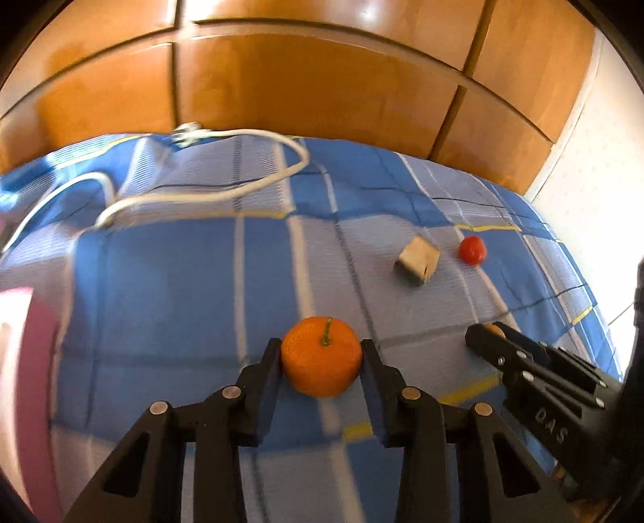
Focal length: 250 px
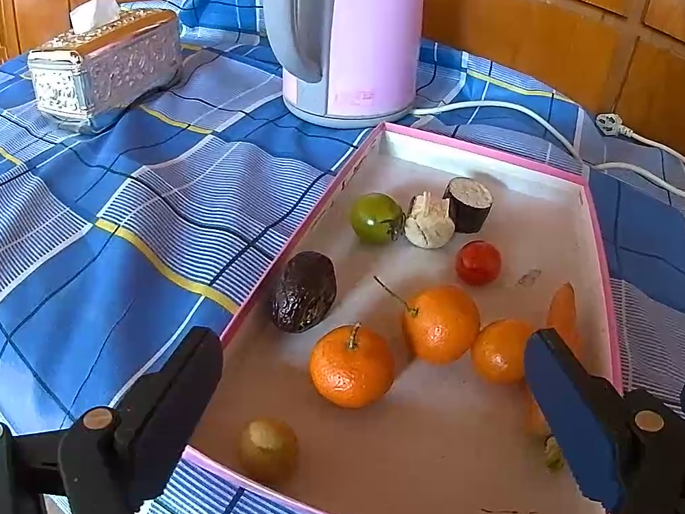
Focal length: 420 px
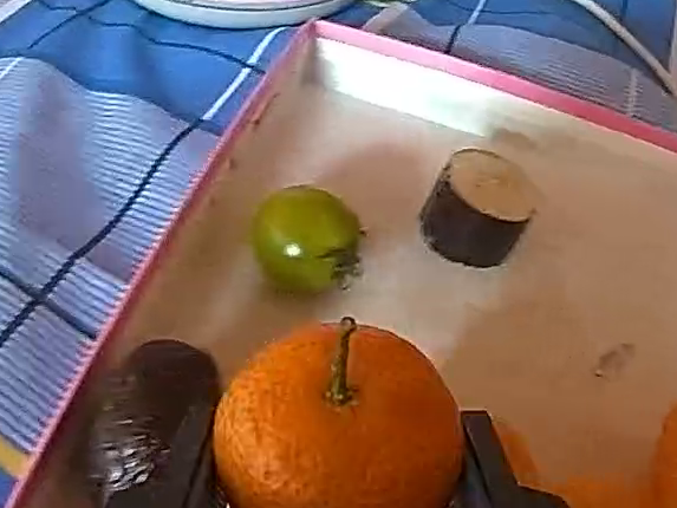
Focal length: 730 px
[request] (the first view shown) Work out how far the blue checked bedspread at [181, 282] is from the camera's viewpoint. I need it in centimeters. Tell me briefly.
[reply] Roughly 13.0 centimeters.
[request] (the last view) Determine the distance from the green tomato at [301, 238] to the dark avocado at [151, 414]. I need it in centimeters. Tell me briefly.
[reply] Best guess: 7.6 centimeters.
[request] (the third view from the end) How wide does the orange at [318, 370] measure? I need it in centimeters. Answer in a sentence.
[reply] My estimate is 3.4 centimeters.
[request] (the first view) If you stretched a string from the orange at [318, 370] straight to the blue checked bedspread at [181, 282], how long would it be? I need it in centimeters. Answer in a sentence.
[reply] The distance is about 9.5 centimeters.
